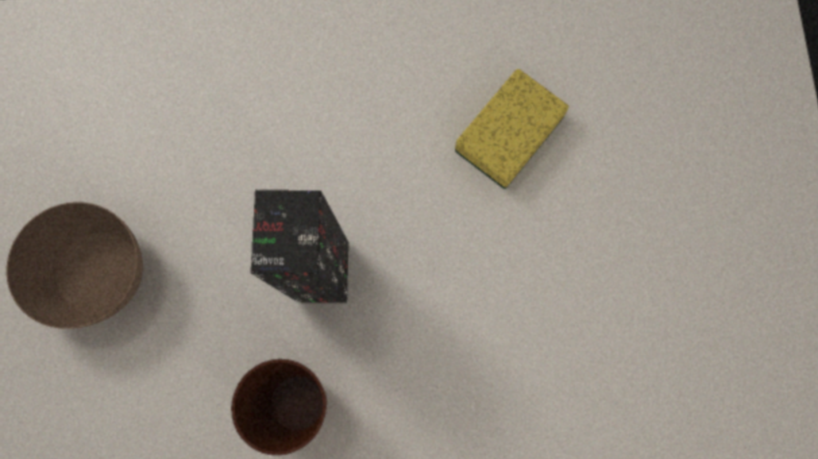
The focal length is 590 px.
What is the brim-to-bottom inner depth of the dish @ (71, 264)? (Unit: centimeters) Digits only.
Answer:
4.6
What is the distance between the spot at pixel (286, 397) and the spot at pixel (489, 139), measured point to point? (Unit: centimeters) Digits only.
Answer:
33.3
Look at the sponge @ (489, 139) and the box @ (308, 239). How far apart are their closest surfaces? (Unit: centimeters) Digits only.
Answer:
15.0
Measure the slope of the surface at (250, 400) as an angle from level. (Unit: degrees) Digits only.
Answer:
81
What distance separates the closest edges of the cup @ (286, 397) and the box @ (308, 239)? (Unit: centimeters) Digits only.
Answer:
6.0
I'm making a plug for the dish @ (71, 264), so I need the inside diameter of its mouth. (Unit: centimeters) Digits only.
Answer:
12.0
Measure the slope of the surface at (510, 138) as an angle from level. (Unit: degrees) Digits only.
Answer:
0
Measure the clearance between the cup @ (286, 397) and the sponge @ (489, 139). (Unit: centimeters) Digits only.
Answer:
27.0
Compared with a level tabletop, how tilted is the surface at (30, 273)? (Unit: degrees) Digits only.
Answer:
69
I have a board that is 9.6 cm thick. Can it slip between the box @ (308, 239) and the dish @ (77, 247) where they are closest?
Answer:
Yep
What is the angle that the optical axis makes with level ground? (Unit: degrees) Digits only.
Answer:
75
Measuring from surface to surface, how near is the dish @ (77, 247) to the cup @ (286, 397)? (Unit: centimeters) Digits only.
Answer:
14.6
